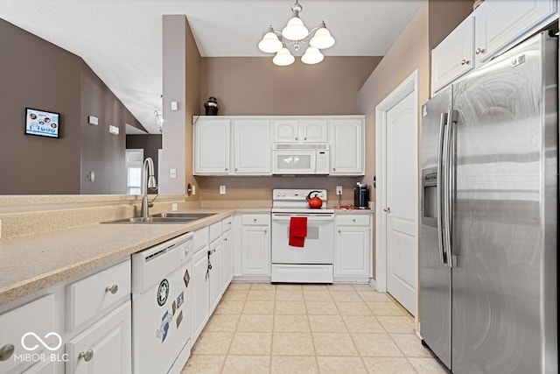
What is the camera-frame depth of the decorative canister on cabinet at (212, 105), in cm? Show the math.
Edge pixels: (211, 96), (211, 115)
Real size parallel to the image plane: about 25.8 cm
Apparent size = 115 - 96 = 19 px
Focal length: about 300 px
Depth = focal length * real size / apparent size = 300 * 25.8 / 19 = 407.4 cm
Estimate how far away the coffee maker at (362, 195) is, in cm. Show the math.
Edge pixels: (361, 182), (361, 209)
Real size parallel to the image plane: about 32.6 cm
Apparent size = 209 - 182 = 27 px
Depth = focal length * real size / apparent size = 300 * 32.6 / 27 = 362.2 cm
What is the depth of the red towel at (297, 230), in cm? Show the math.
Edge pixels: (298, 216), (298, 247)
Real size parallel to the image plane: about 35.7 cm
Apparent size = 247 - 216 = 31 px
Depth = focal length * real size / apparent size = 300 * 35.7 / 31 = 345.5 cm
